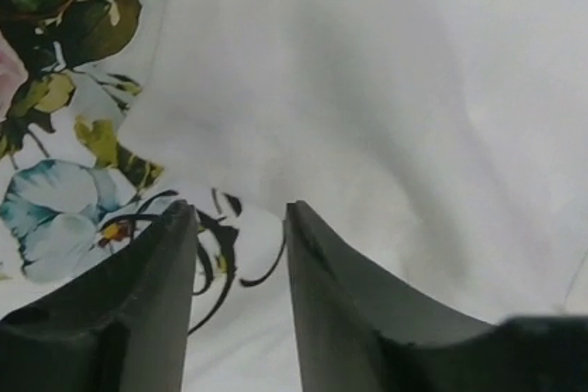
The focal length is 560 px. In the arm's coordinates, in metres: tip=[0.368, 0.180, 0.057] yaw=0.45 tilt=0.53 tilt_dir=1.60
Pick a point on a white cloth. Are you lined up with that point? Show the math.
White cloth: at (422, 43)
Where the gripper would land: (210, 149)
Offset right in the image: about 0.074 m
Offset up in the image: about 0.033 m
Image right, in the arm's axes = (cos(yaw), sin(yaw)) = (cos(0.45), sin(0.45)) = (0.900, 0.435)
Image up, in the arm's axes = (-sin(yaw), cos(yaw)) = (-0.435, 0.900)
Move = offset right * image right + offset up * image up = 0.074 * (0.900, 0.435) + 0.033 * (-0.435, 0.900) = (0.052, 0.062) m
Target = tip + move = (0.368, 0.180) + (0.052, 0.062) = (0.420, 0.242) m
Length of the move = sqrt(0.052^2 + 0.062^2) = 0.081 m
Lined up (within 0.02 m)? 0.081 >= 0.02, so no
